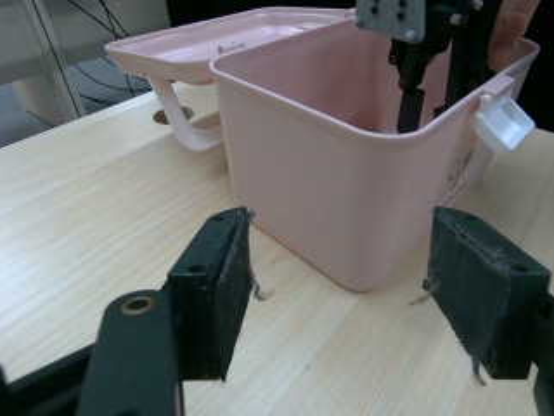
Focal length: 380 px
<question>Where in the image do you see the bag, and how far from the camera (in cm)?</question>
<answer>can't see any bag</answer>
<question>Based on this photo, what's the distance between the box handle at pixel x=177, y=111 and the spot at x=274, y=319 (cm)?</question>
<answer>19.8 centimeters</answer>
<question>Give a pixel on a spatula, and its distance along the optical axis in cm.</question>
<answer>no spatula visible</answer>
